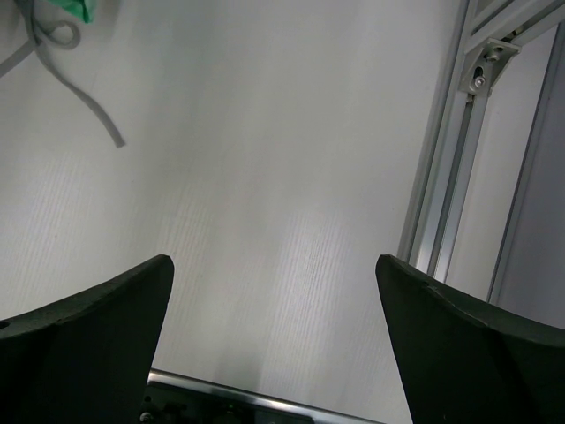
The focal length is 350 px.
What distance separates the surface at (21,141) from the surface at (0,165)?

roughly 1.3 inches

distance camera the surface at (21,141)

roughly 14.7 inches

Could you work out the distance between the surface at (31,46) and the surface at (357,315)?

roughly 18.5 inches

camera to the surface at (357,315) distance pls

roughly 15.7 inches

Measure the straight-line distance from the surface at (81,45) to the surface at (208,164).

roughly 7.5 inches

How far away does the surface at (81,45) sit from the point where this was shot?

roughly 14.9 inches

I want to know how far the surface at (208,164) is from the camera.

roughly 15.2 inches

